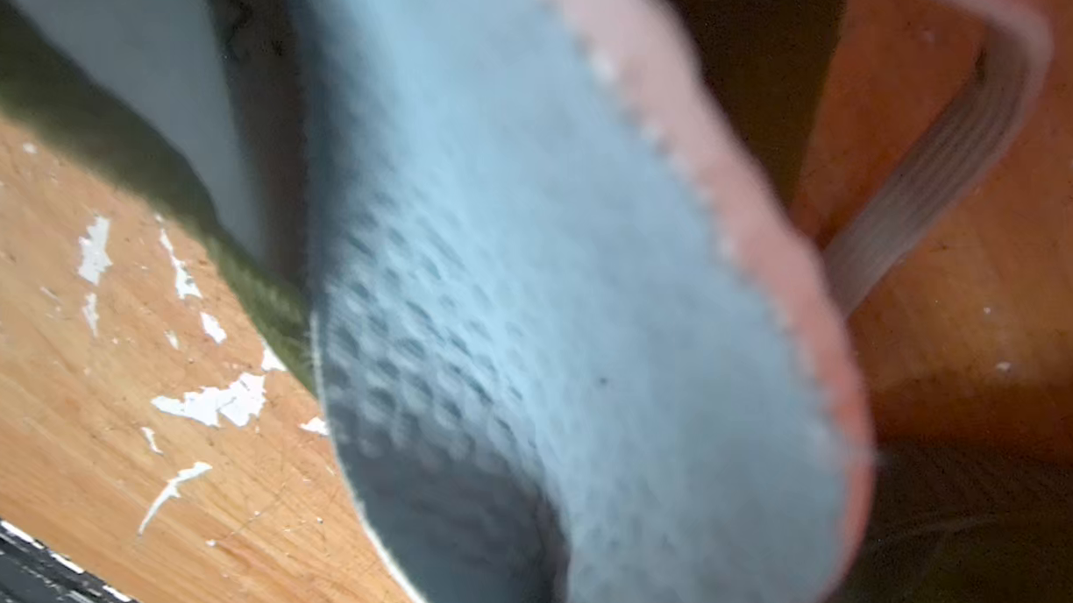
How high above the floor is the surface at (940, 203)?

0.0 cm

